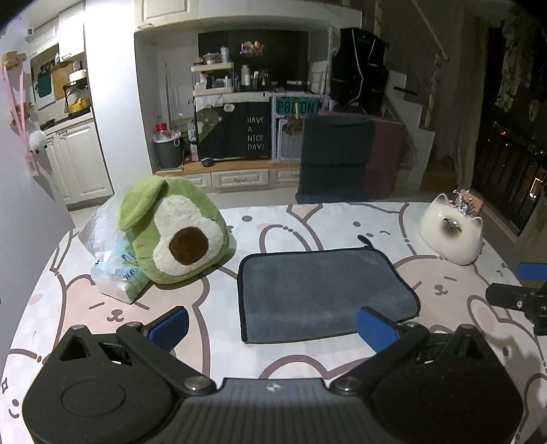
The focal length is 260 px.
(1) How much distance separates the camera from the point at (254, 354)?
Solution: around 34.7 centimetres
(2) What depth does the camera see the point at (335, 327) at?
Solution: around 36.5 centimetres
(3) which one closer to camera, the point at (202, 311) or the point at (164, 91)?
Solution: the point at (202, 311)
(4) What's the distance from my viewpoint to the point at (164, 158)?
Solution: around 194.7 centimetres
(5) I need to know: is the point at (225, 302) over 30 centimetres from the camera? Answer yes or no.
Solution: yes
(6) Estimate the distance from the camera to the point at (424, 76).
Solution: around 155.8 centimetres
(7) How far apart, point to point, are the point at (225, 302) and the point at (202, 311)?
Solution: around 4.3 centimetres
